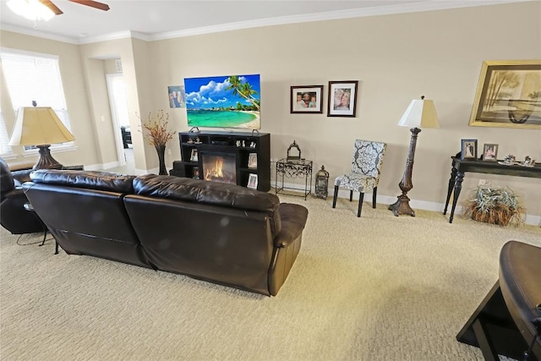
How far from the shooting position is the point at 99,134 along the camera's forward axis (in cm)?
556

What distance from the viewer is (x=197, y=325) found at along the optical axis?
1.73 metres

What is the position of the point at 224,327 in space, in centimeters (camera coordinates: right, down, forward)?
(-30, 95, 171)

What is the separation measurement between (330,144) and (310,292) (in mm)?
2488

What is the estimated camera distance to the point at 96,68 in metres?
5.29

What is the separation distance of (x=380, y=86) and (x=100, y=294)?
3.81 meters

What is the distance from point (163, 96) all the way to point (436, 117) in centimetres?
448

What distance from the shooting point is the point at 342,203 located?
3.88m

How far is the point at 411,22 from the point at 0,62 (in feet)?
19.7

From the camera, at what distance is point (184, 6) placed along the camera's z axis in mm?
3359

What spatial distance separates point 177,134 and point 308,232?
3419 millimetres

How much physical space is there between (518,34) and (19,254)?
564cm

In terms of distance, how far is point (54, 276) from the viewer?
7.28 ft

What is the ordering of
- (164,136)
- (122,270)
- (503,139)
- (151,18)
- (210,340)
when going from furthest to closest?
(164,136), (151,18), (503,139), (122,270), (210,340)

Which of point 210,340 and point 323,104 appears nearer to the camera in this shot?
point 210,340

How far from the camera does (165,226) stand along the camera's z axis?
176cm

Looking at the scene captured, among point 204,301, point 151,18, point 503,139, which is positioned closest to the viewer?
point 204,301

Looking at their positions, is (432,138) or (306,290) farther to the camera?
(432,138)

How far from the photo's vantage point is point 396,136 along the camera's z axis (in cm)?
362

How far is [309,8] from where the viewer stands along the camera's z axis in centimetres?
339

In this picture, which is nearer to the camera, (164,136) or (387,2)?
(387,2)

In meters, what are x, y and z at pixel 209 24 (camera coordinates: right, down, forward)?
(-0.96, -2.44, 4.12)

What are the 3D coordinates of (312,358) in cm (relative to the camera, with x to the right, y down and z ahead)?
(24, 101, 150)
